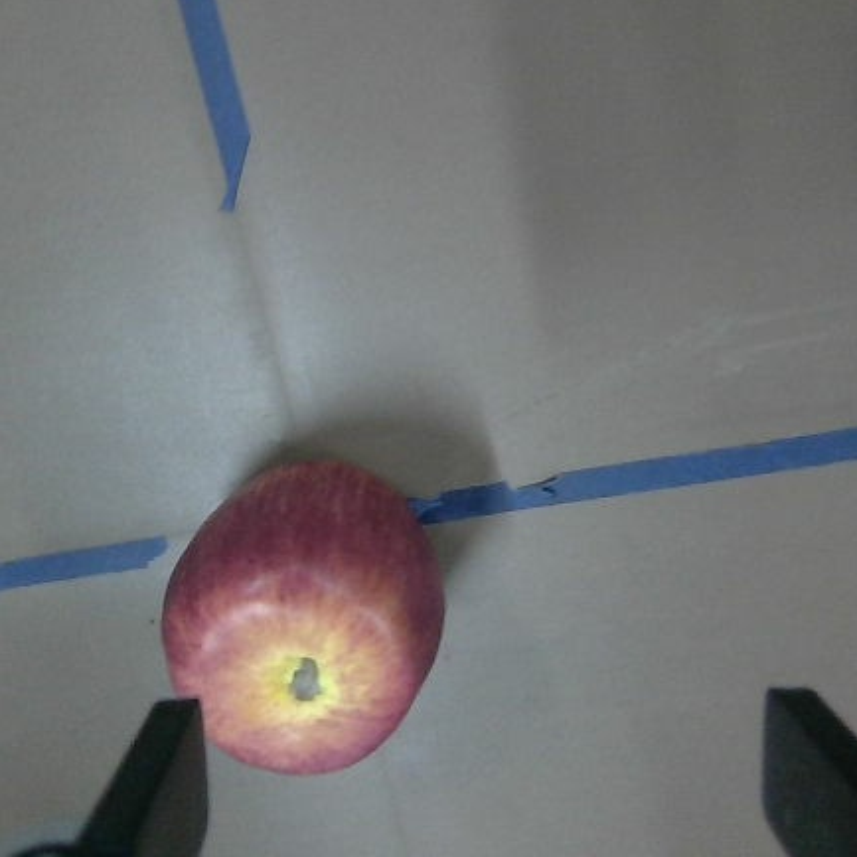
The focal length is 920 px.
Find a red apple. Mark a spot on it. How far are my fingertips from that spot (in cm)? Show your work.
Where the fingertips would meet: pixel (478, 713), depth ≈ 16.0 cm
Red apple: pixel (303, 611), depth ≈ 22.7 cm
Ahead = object depth - fingertip depth = 22.7 - 16.0 = 6.7 cm
Right of the fingertips ≈ -3.8 cm
Down from the fingertips ≈ -0.1 cm
Straight-line distance = sqrt(ahead^2 + right^2 + down^2) = sqrt(6.7^2 + (-3.8)^2 + (-0.1)^2) = 7.7 cm
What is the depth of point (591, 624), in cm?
28.2
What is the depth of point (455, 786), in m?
0.306
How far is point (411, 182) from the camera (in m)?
0.247
